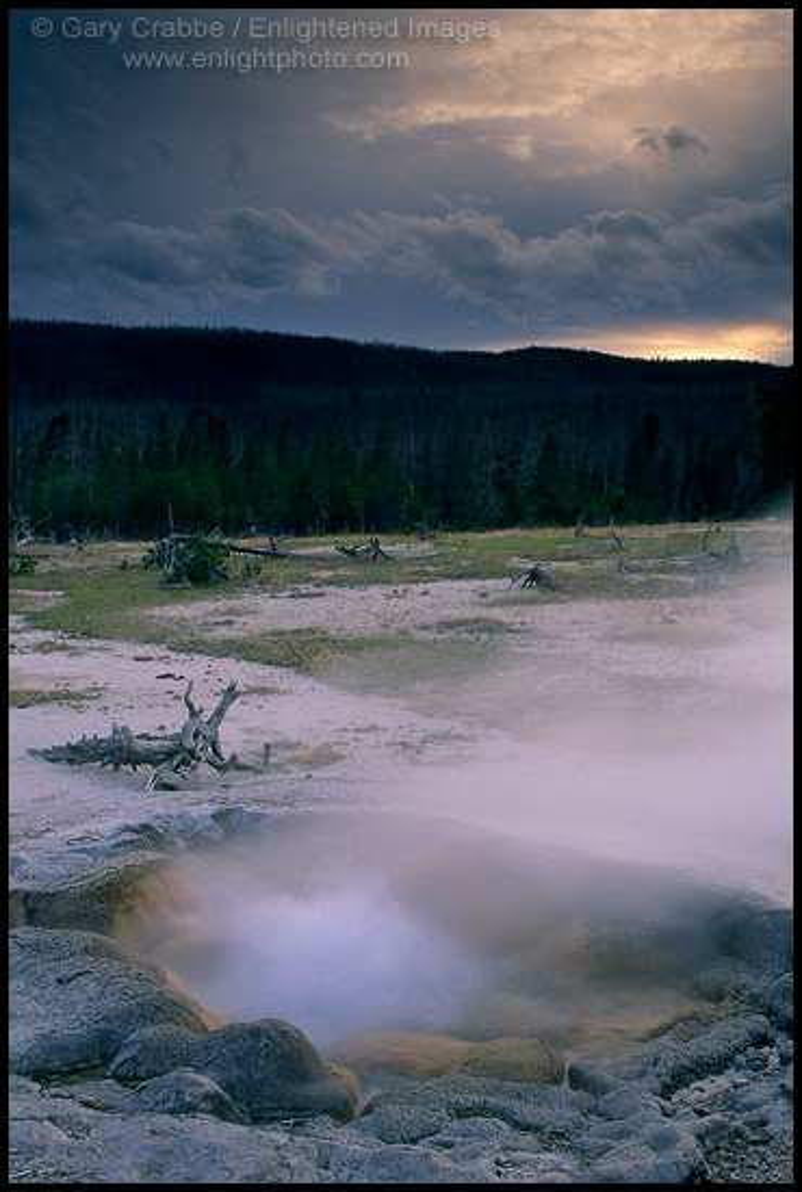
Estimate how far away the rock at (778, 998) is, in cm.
545.5
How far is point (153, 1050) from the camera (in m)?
4.672
